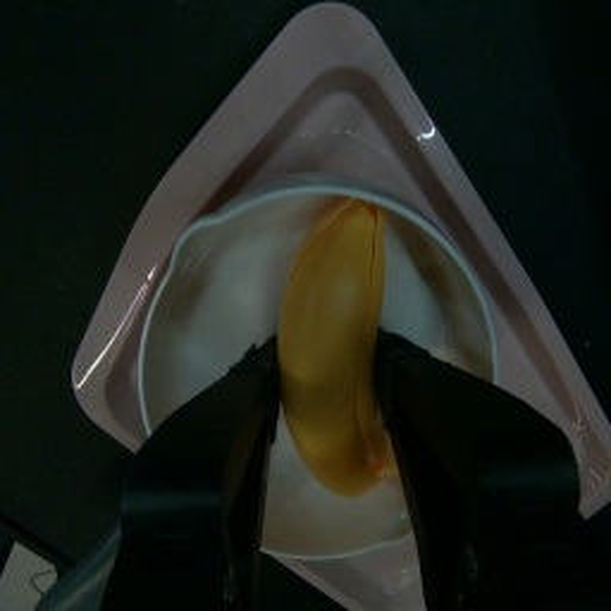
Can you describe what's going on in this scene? A black two-fingered gripper is around a yellow, banana-like object that is in a pale round bowl. The bowl sits on a pink tray with raised edges, on a dark surface.
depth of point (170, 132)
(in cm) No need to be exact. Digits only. 12
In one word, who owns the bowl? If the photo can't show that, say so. Unknown
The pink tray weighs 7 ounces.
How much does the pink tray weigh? 7 ounces
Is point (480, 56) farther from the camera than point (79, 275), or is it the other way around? point (79, 275)
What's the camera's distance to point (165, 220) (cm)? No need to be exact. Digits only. 12
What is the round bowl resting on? A pink tray
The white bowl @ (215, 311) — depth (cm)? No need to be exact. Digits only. 14
